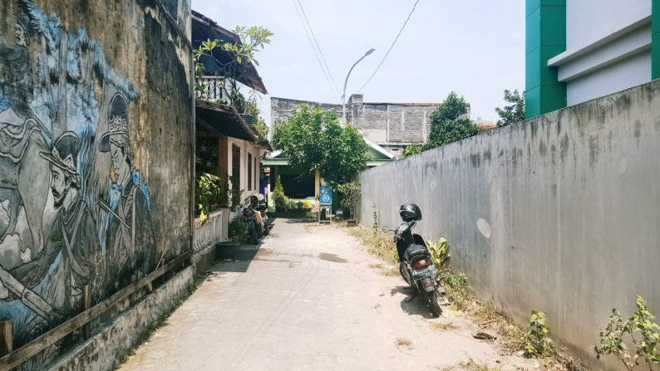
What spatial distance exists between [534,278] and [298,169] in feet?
62.3

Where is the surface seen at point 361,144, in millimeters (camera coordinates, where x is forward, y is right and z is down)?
(18812, 1388, -1851)

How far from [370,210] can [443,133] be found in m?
12.4

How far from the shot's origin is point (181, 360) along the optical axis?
3.90 meters

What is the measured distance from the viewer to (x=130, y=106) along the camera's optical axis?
4.34 meters

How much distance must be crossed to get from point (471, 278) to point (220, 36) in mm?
8995

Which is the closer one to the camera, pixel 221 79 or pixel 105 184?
pixel 105 184

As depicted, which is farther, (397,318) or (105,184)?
(397,318)

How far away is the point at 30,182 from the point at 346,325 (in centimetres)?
350

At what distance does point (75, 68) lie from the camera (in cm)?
328

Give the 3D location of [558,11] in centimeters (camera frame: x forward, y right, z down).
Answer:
(760, 411, -314)

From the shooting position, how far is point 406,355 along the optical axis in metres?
4.05

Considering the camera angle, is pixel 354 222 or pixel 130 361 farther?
pixel 354 222

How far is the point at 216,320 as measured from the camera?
16.7 feet

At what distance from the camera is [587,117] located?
338cm

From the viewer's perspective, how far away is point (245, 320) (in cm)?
507

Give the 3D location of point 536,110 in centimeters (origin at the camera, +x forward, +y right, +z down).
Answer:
(798, 390, -141)

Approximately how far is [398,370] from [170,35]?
16.4 feet

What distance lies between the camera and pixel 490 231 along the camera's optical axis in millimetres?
5191

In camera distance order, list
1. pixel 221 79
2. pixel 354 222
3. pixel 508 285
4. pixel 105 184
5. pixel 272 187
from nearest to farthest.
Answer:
pixel 105 184 < pixel 508 285 < pixel 221 79 < pixel 354 222 < pixel 272 187

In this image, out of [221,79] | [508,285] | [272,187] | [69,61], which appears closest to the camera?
[69,61]

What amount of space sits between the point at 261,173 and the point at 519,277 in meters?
23.5

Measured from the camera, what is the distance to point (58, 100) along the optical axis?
10.00 ft
